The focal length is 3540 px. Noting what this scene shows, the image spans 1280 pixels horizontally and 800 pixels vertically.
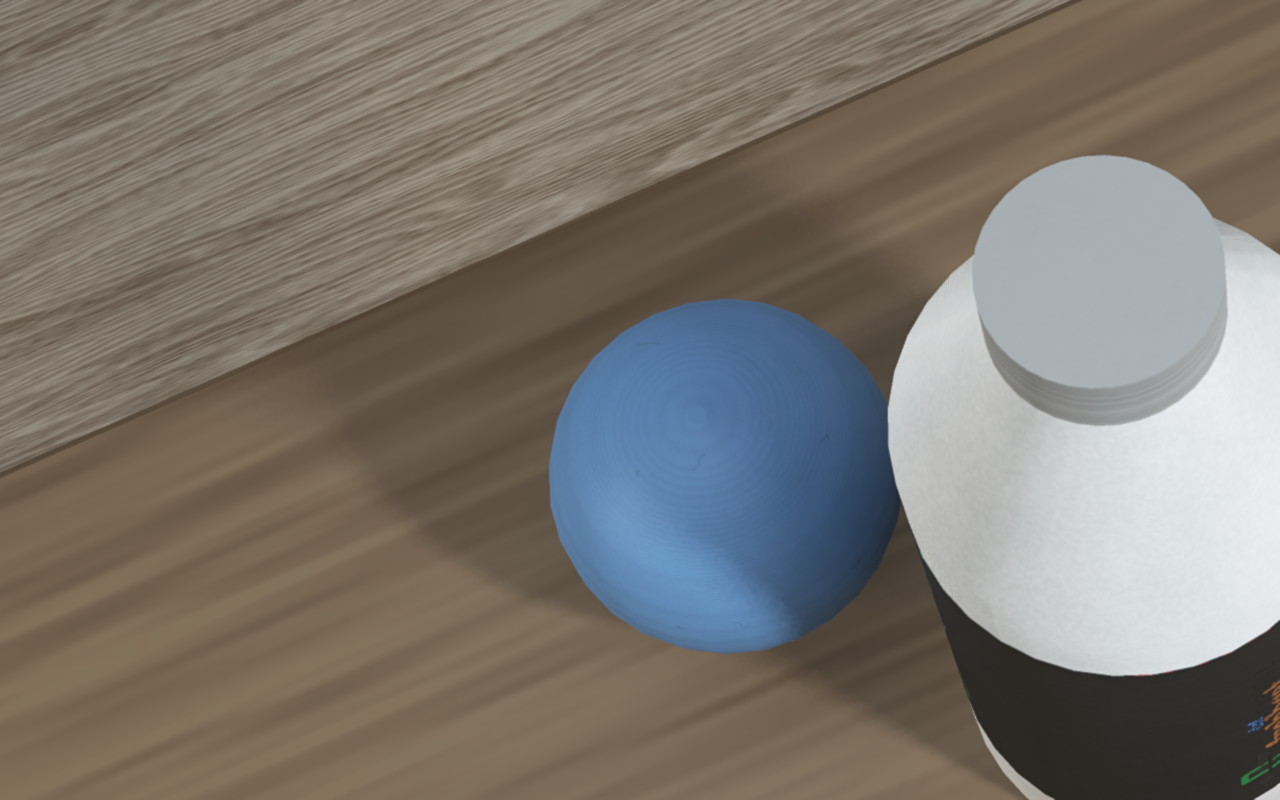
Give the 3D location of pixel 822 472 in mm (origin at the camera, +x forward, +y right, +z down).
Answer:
(543, 28, 11)

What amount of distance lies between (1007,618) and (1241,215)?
0.16 m

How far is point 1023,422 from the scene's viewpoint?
17.28 inches

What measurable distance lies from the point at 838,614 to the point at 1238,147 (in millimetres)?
106

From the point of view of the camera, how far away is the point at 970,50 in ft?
2.03

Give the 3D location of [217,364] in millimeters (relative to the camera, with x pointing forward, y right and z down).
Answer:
(1641, -196, -16)

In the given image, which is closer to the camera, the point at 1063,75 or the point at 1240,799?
the point at 1240,799

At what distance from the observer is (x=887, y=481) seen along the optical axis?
1.820 feet

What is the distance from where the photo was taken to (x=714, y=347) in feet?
1.80

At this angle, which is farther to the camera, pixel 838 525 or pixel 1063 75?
pixel 1063 75

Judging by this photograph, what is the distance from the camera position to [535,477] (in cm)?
60.4

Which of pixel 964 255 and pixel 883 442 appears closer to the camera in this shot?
pixel 883 442

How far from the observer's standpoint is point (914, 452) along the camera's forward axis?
0.46 metres

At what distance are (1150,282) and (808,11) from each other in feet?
4.08

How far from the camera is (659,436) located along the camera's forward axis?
0.54 meters

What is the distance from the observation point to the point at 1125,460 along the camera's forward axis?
43.6 cm

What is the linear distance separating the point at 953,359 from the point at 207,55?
4.204 ft

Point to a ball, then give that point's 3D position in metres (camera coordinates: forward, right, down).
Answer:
(724,476), at (0.539, 0.013, 0.012)
